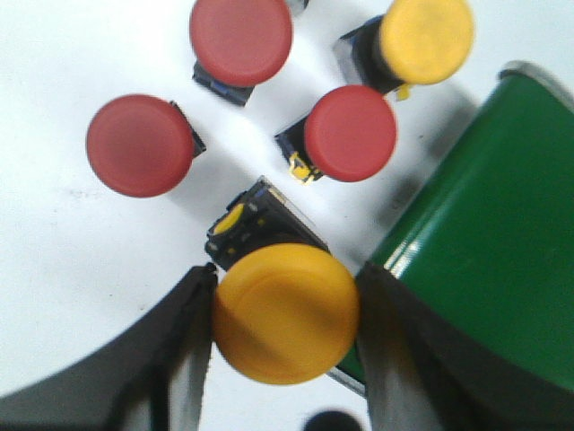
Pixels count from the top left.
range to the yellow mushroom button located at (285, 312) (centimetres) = 11.2
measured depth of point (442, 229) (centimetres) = 19.6
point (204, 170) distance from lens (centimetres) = 24.5
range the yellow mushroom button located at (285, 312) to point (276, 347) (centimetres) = 1.0
